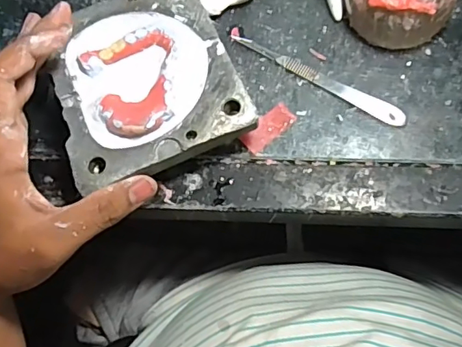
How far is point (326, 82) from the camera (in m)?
0.360
